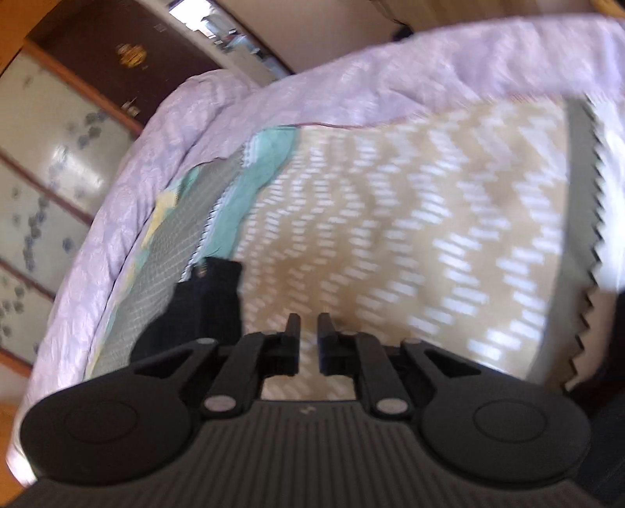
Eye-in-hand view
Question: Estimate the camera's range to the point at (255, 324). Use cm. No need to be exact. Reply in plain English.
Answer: Seen from the camera, the point at (255, 324) lies at a depth of 18cm.

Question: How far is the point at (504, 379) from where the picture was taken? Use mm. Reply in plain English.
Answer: Along the camera's viewing axis, the point at (504, 379) is 57mm out.

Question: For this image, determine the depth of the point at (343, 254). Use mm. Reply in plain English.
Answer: The depth of the point at (343, 254) is 153mm.

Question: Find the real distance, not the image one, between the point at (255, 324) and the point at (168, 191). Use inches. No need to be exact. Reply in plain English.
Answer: The point at (255, 324) and the point at (168, 191) are 19in apart.

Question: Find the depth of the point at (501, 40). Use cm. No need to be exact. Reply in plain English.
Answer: Along the camera's viewing axis, the point at (501, 40) is 15cm out.

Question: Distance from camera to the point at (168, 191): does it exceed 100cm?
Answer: no

